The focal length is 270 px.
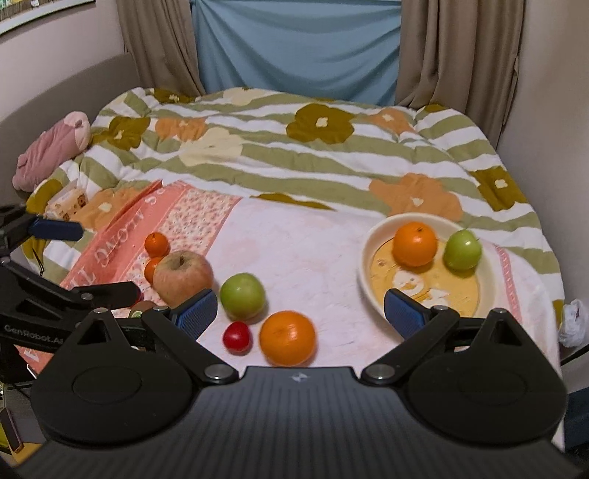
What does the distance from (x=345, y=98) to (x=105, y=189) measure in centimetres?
128.5

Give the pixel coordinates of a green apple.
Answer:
(463, 250)

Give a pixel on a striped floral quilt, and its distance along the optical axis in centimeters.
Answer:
(295, 154), 86.7 centimeters

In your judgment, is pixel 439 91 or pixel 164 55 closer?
pixel 439 91

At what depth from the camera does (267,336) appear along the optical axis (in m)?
0.253

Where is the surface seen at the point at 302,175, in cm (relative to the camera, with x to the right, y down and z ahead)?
(1.4, -15.3, 81.0)

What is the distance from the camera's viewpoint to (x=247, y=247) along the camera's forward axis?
383 mm

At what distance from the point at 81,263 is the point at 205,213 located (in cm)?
21.9

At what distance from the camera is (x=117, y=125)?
972 mm

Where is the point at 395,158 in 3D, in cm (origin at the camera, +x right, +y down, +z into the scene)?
(31.0, -21.8, 82.2)

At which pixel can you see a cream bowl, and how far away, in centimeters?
[372, 254], 35.8 centimeters

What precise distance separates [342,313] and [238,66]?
1548mm

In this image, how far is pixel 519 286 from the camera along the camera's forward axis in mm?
311

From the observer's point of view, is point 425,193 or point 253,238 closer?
point 253,238

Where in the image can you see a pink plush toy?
[52,149]

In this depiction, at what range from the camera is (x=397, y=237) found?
13.46 inches

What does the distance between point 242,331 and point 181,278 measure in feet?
0.284

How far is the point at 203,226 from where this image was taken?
1.355 ft

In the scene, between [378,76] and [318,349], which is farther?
[378,76]

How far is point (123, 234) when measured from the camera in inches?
14.91

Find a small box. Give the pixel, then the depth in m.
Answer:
(66, 200), 0.635 m

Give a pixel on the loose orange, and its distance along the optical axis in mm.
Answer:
[288, 337], 248 mm

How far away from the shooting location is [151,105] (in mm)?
1135
